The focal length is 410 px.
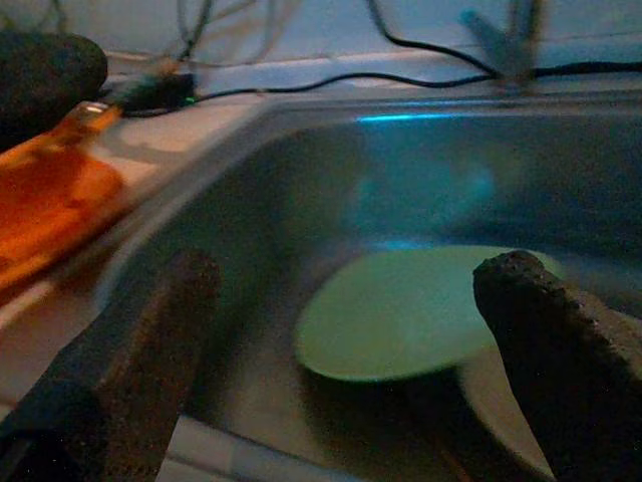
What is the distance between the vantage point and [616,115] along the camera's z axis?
348 mm

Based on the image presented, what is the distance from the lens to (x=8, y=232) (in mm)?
251

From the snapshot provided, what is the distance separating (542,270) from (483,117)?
34.8cm

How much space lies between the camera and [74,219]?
0.27 m

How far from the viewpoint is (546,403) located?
0.07 metres

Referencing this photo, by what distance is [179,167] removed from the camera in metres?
0.37

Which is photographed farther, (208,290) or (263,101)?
(263,101)

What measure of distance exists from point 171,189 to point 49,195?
0.09 m

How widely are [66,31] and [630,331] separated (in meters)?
0.76

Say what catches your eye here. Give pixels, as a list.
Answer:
- pale dish (502, 397)
- green plate (412, 311)

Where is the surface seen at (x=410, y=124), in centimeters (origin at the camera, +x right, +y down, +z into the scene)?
(9.3, -11.6, 41.5)

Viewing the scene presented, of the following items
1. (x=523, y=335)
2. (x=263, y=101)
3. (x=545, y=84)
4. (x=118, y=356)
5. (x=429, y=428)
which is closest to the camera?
(x=118, y=356)

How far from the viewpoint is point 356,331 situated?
1.262 ft

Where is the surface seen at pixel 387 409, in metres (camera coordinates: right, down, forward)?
(0.054, 0.137, 0.320)

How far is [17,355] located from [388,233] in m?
0.37

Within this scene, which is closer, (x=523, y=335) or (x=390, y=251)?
(x=523, y=335)

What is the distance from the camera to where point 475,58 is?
0.43 meters

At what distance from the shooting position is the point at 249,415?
0.33 metres
